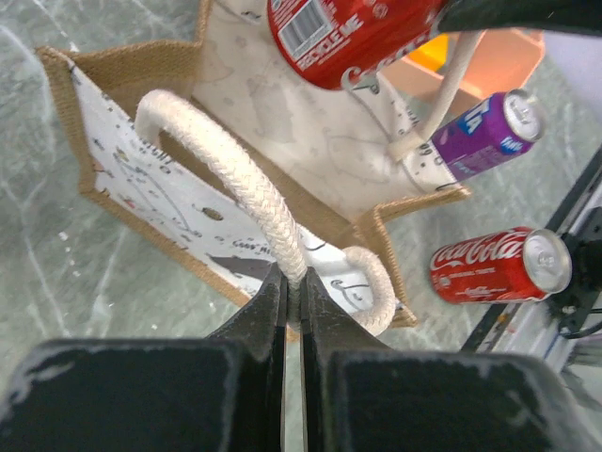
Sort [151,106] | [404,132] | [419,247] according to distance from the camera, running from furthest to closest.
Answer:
1. [419,247]
2. [404,132]
3. [151,106]

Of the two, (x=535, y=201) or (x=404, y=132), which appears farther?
(x=535, y=201)

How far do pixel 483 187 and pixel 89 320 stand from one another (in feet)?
1.462

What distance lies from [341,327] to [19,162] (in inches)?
12.09

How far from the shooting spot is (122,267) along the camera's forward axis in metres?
0.290

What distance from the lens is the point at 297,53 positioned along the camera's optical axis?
0.545 feet

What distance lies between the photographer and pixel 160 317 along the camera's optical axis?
292 mm

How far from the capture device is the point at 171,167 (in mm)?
179

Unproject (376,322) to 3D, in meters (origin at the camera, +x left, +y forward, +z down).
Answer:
(-0.031, 0.151, 0.039)

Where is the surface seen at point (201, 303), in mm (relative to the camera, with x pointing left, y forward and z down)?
(82, 306, 63)

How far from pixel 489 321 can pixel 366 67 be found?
37.1 cm

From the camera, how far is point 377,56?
151mm

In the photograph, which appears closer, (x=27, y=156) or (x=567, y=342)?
(x=27, y=156)

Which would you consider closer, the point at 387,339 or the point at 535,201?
the point at 387,339

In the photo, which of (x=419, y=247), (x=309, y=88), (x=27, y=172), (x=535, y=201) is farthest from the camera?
(x=535, y=201)

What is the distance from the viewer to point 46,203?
0.920 feet

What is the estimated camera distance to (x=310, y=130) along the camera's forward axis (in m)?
0.298

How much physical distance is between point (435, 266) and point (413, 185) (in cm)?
15.5

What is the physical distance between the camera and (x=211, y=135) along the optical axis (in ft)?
0.343

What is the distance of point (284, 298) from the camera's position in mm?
105

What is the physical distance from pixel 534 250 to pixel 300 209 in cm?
20.5

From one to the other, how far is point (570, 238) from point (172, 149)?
51.8cm

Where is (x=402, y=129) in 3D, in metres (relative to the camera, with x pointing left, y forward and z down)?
(-0.066, 0.238, -0.064)
